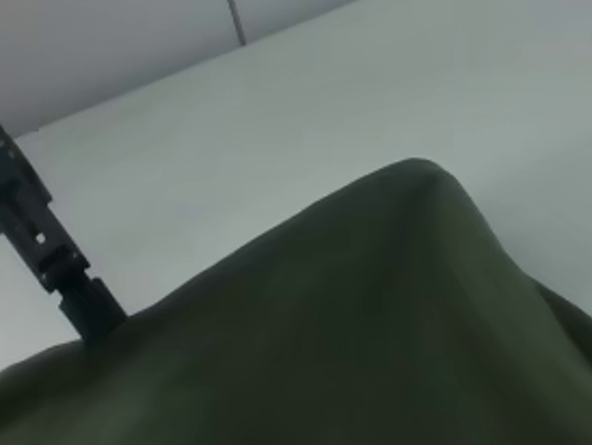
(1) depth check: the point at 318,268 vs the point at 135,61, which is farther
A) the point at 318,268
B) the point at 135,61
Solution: B
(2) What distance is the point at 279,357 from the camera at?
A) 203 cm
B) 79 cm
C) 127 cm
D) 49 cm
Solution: D
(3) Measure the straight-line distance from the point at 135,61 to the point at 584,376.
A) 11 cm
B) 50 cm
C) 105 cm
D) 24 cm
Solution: B
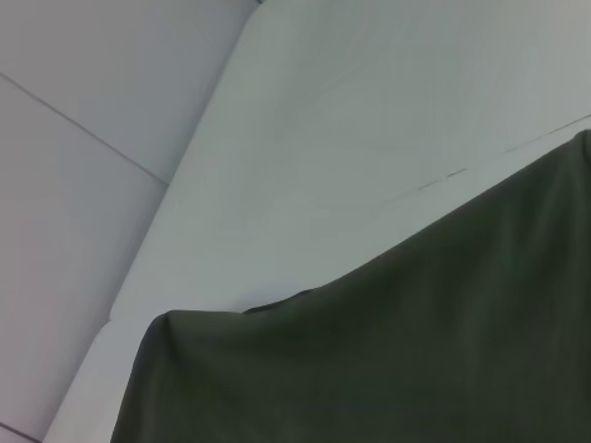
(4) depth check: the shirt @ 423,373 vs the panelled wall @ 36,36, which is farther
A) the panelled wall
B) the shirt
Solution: A
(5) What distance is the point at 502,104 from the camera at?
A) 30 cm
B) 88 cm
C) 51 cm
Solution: C
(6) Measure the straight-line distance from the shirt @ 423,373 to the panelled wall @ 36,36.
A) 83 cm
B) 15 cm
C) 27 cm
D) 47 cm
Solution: A
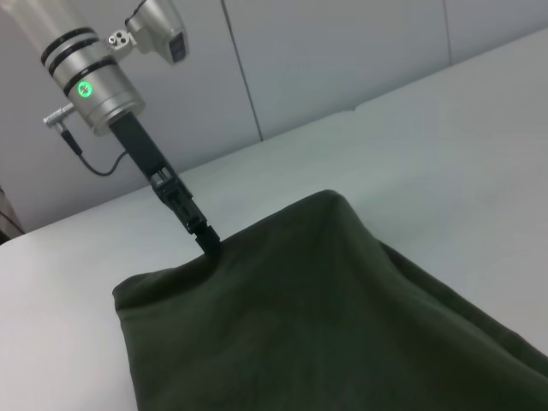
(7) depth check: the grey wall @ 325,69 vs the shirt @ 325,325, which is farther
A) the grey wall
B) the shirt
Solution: A
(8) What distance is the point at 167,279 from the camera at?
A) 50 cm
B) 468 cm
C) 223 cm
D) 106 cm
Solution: A
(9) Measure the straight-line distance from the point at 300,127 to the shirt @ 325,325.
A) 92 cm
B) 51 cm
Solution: B
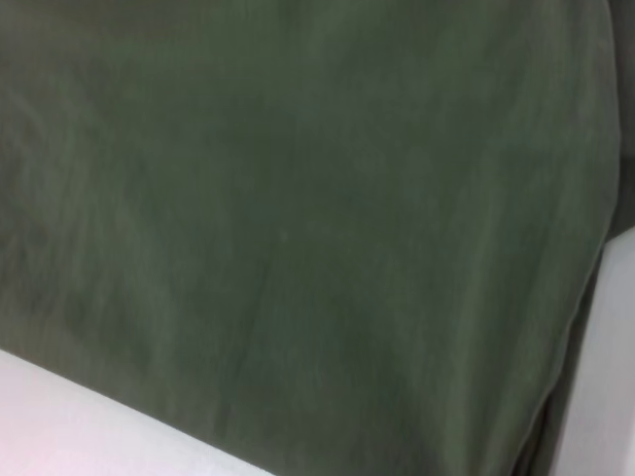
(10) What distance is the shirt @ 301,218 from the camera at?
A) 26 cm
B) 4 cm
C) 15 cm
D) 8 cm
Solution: A
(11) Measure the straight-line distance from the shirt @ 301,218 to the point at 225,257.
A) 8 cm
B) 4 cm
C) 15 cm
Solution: B
